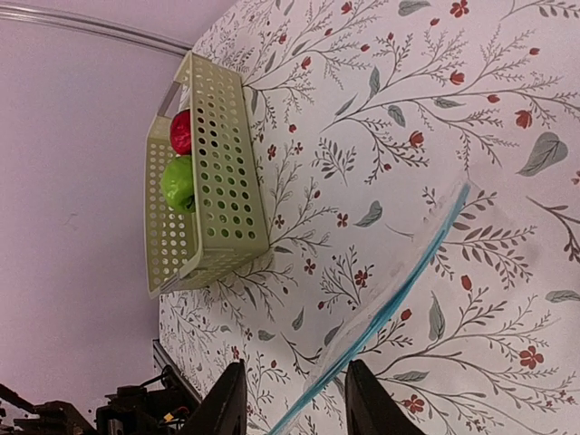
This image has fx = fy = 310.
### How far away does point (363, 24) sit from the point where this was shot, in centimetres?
24.2 cm

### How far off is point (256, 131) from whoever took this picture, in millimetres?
363 mm

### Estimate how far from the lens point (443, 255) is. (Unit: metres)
0.179 m

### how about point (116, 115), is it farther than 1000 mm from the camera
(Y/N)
N

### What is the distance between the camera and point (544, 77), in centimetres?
12.8 cm

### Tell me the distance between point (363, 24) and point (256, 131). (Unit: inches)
7.0 in

